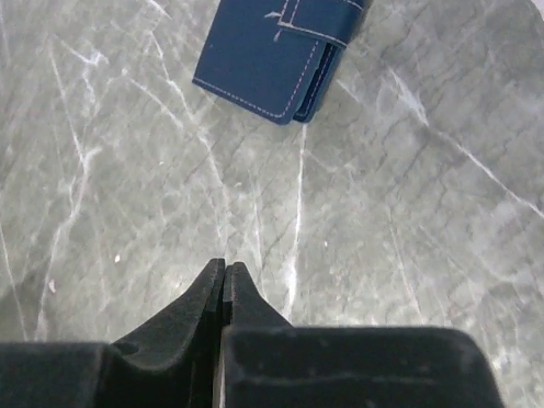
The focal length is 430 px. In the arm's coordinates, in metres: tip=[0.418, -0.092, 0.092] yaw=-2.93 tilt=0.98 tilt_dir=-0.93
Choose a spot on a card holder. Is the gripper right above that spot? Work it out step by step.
Card holder: pixel (291, 10)
Spot straight below the gripper: (324, 246)
Gap right in the picture ≈ -0.008 m
Gap up in the picture ≈ 0.111 m
Picture right, in the arm's axes = (cos(yaw), sin(yaw)) = (cos(-2.93), sin(-2.93)) = (-0.978, -0.210)
Picture up, in the arm's axes = (-sin(yaw), cos(yaw)) = (0.210, -0.978)
Move = gap right × picture right + gap up × picture up = -0.008 × (-0.978, -0.210) + 0.111 × (0.210, -0.978) = (0.031, -0.107) m
Goal = tip + move = (0.418, -0.092) + (0.031, -0.107) = (0.449, -0.199) m
Length of the move = √(0.031² + (-0.107)²) = 0.111 m
Lined up (within 0.02 m)? 0.111 ≥ 0.02, so no
